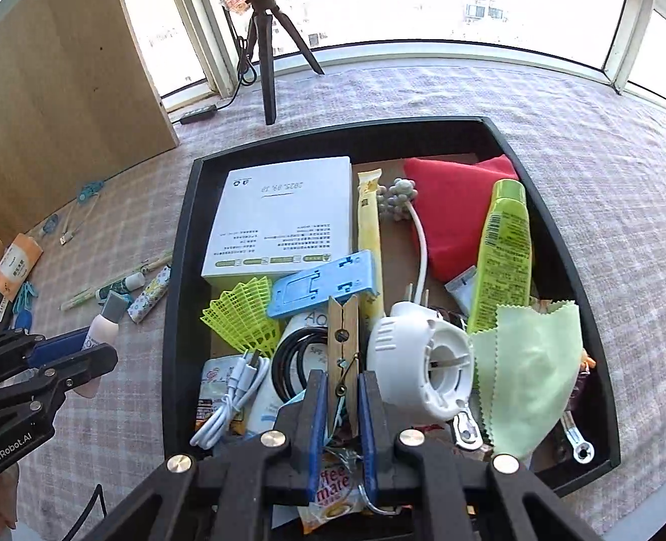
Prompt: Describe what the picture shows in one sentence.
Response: Robot gripper jaws reach over a black tray full of assorted household items, which sits on a checkered cloth near a window.

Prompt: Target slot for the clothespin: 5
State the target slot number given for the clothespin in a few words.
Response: Slot 5

Prompt: What's the distance from my viewpoint to the green cloth at pixel (525,371), in m?
Response: 0.159 metres

Prompt: I'm wondering how far the spot at (168,369) is from the spot at (392,113). Measure in m.
Response: 0.376 metres

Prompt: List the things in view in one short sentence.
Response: There is a white box, a red pouch, a green bottle, a green cloth, a wooden clothespin, coiled cables and a black tray.

Prompt: the depth at the green tube at pixel (505,245), in m?
Response: 0.191 metres

Prompt: Estimate how far from the lens the yellow-green shuttlecock at pixel (246,321) is. Measure in m.
Response: 0.202 metres

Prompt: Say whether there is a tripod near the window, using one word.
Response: Yes

